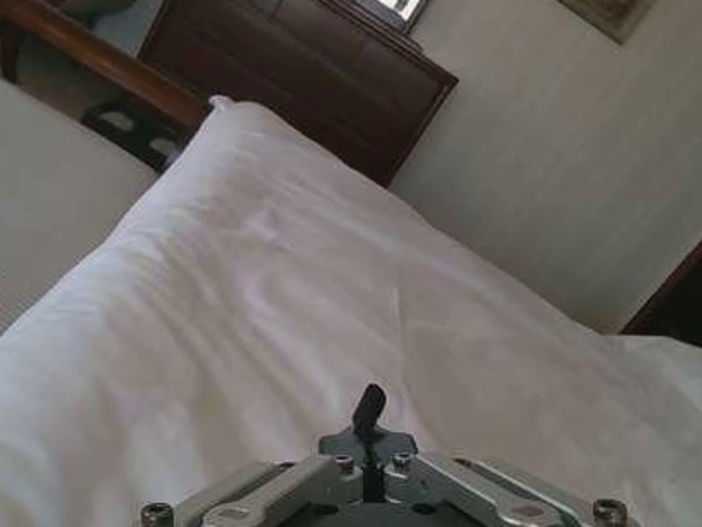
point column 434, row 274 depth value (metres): 1.05
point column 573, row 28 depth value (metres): 3.14
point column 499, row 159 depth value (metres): 3.35
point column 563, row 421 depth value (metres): 0.85
